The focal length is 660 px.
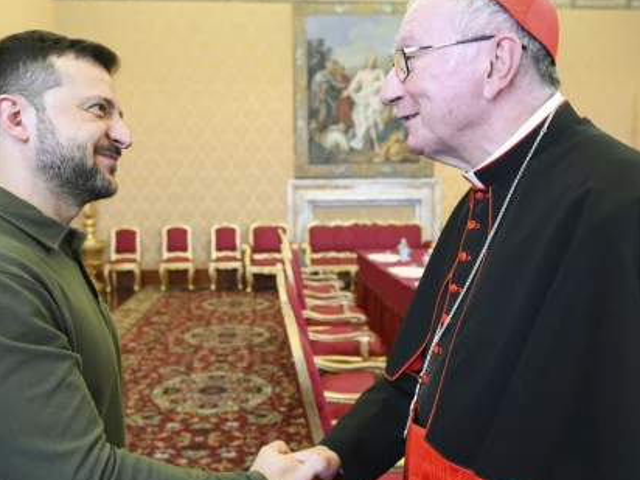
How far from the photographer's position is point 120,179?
11481mm

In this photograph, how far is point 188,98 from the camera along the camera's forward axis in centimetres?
1169

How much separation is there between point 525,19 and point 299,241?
10675 millimetres

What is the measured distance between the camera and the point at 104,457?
1052 mm

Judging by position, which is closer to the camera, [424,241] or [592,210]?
[592,210]

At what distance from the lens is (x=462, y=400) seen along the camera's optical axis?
110cm

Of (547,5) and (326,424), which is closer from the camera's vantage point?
(547,5)

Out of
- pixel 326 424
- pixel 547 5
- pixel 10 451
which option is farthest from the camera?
pixel 326 424

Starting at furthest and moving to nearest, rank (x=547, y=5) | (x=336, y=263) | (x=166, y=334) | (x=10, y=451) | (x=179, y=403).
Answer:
(x=336, y=263)
(x=166, y=334)
(x=179, y=403)
(x=547, y=5)
(x=10, y=451)

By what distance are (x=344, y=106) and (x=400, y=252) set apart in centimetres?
526

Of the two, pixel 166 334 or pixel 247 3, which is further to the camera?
pixel 247 3

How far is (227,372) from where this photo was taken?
581 centimetres

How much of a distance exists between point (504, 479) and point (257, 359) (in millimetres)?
5343

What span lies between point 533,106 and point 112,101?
0.86 meters

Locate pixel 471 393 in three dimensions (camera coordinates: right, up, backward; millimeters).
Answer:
(256, -260, -1098)

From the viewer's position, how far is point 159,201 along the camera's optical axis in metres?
11.7

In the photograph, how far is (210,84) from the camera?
38.5 ft

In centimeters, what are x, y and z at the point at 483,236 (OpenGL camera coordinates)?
(35, 1, -138)

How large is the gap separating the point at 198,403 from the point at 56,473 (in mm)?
4047

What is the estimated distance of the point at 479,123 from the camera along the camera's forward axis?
51.2 inches

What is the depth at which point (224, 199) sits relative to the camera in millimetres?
11823

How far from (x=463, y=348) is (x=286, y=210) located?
425 inches

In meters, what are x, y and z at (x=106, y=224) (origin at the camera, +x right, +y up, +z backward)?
(-3.74, 0.27, -11.67)
